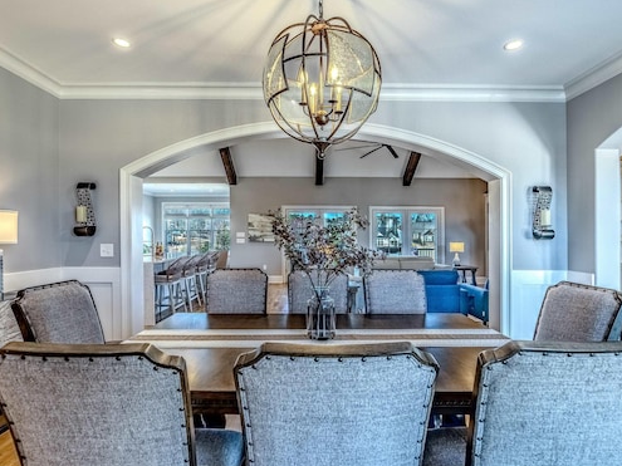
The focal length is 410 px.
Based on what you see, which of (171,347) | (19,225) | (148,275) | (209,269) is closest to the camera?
(171,347)

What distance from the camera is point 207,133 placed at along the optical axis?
398 centimetres

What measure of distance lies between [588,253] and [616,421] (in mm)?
3132

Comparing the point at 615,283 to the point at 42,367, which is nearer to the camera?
the point at 42,367

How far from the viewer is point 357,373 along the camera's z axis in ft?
3.35

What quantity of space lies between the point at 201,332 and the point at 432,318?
4.87ft

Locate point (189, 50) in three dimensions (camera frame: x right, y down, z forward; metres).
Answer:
(-0.95, -1.41, 3.20)

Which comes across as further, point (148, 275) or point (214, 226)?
point (214, 226)

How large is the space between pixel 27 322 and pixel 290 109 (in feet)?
5.57

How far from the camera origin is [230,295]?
295 cm

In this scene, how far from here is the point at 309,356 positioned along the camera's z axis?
1009 millimetres

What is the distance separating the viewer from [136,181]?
4.14 m

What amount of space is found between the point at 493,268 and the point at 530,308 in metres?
0.51

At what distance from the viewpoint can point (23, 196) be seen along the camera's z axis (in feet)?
11.5

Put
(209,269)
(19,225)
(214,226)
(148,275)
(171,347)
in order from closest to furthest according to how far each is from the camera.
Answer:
(171,347)
(19,225)
(148,275)
(209,269)
(214,226)

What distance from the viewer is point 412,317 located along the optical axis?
273 cm

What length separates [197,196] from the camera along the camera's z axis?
42.6 ft

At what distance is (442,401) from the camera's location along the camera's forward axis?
1433 mm

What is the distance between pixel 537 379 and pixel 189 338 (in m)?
1.72

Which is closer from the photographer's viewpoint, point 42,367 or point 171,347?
point 42,367

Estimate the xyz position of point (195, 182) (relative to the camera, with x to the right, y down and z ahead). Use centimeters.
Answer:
(-285, -123, 1007)

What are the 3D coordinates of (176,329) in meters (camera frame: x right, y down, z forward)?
(-0.80, 0.58, 2.42)

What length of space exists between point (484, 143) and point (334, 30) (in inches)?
96.7
